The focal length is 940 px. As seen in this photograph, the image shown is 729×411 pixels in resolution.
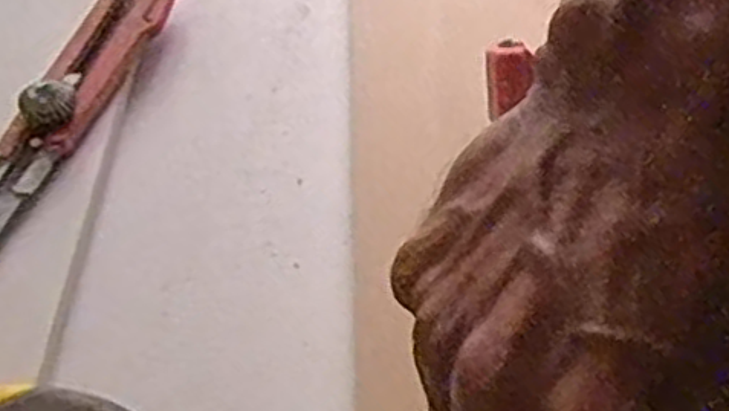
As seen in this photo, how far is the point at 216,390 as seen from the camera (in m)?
0.32

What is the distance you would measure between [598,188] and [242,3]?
0.982 ft

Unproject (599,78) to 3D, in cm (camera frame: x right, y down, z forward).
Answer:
(5.5, -3.0, 21.6)

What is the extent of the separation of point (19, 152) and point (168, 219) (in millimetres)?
66

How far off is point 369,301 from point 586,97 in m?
0.14

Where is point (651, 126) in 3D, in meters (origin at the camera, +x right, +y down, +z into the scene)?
(0.065, -0.018, 0.207)

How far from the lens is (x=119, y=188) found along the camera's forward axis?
384 millimetres

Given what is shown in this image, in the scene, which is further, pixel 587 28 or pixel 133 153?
pixel 133 153

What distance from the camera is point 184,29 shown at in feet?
1.49

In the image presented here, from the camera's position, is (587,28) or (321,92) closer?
(587,28)

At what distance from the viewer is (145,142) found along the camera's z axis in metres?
0.40

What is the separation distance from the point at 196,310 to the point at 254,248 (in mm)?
33

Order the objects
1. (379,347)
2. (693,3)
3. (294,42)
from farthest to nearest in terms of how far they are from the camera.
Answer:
(294,42) > (379,347) > (693,3)

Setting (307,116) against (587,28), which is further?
(307,116)

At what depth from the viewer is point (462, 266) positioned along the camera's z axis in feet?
0.72

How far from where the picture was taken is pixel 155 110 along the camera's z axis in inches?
16.43

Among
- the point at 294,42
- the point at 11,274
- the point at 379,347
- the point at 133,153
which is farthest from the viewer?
the point at 294,42

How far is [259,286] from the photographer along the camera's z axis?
0.35 metres

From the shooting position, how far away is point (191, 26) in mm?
458

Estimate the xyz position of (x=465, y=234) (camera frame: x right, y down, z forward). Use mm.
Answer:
(24, 7, 223)

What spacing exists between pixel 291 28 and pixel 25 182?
0.475 ft

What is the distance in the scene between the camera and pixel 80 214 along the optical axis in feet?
1.23

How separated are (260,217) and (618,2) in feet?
0.62
